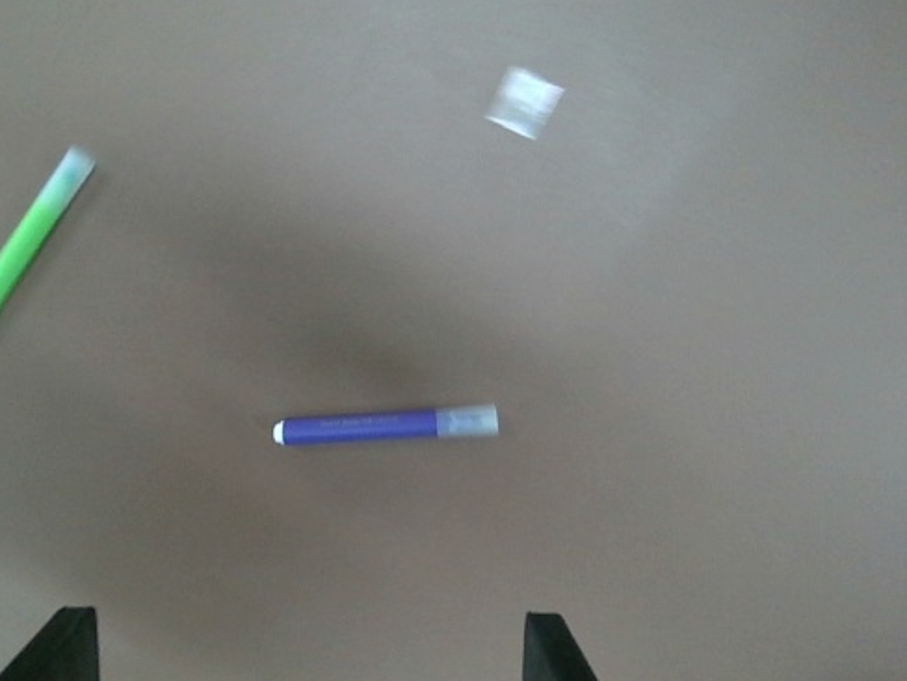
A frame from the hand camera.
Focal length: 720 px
The small pale scrap near (x=525, y=103) has a depth from the camera of 37.6 centimetres.
The small pale scrap near (x=525, y=103) is roughly 3.0 centimetres across.
The camera sees the purple pen at a depth of 42.6 centimetres.
The vector from the purple pen near (x=478, y=419) to the small pale scrap near (x=525, y=103) has a length of 17.8 centimetres.
